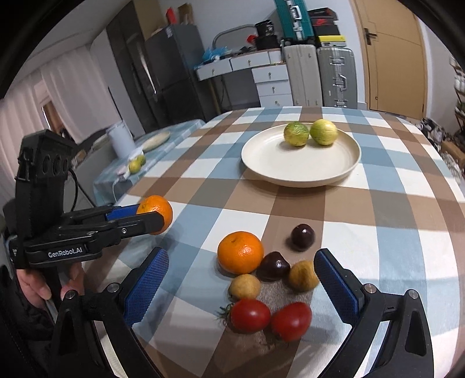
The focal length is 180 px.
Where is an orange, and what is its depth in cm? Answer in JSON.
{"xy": [241, 249], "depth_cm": 14.8}
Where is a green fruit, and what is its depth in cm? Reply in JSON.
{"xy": [296, 131], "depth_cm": 27.6}
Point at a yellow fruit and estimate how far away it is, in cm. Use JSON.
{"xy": [246, 285], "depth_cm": 13.6}
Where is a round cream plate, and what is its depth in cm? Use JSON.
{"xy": [310, 166], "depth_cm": 26.0}
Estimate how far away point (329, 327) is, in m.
0.107
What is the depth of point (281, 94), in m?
1.505
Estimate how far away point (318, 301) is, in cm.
12.7
